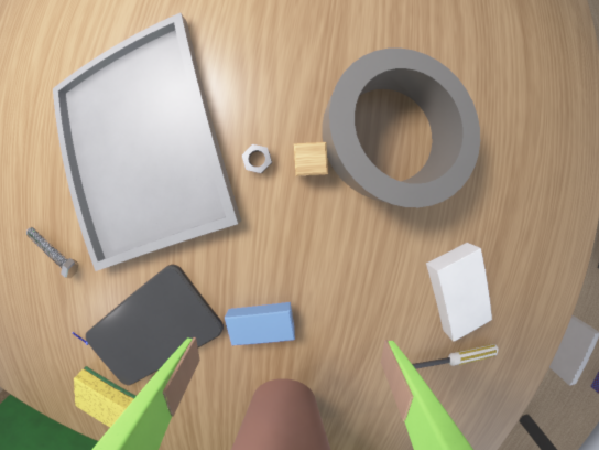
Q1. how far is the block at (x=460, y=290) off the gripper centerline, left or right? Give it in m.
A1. 0.140 m right

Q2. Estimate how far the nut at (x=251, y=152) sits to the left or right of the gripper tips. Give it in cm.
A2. 3.1 cm left

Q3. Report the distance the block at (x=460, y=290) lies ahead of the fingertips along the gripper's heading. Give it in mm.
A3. 81 mm

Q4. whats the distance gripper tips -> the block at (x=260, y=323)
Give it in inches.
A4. 3.7 in

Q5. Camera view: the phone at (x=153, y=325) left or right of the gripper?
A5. left

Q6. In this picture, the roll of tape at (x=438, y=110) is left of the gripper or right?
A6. right

